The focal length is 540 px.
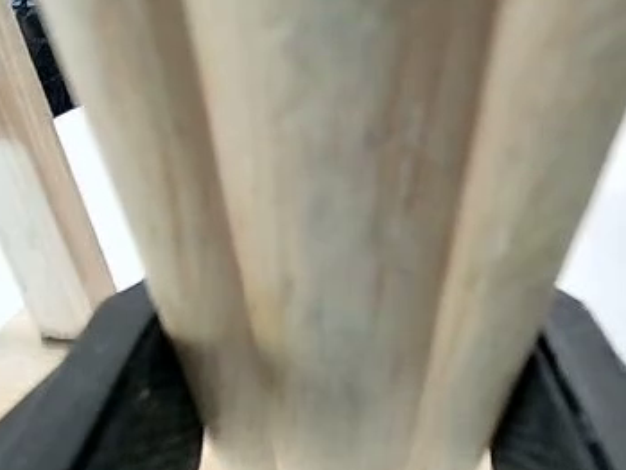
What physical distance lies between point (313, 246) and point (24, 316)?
267 mm

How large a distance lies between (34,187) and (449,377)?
8.24 inches

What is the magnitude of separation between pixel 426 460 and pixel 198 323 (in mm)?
37

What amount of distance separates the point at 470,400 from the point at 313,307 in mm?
24

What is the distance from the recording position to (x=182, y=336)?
0.068 meters

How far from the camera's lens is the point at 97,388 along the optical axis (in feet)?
0.199

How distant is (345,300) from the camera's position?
0.058 metres

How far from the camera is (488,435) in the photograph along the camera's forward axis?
2.86 inches

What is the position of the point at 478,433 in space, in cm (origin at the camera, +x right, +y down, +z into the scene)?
(2.2, 2.6, 7.1)

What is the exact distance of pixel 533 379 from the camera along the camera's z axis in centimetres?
6.3

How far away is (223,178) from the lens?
55 millimetres

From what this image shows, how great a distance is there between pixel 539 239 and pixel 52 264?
23.3cm

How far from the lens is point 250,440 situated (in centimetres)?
7.8

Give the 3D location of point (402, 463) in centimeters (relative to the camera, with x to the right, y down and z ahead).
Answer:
(1.3, 3.2, 7.6)

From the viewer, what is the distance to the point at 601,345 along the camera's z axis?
0.209 ft

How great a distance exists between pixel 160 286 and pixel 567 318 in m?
0.050

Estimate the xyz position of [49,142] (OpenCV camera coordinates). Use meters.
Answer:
(-0.106, -0.037, 0.223)

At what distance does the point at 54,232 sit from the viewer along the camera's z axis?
234mm
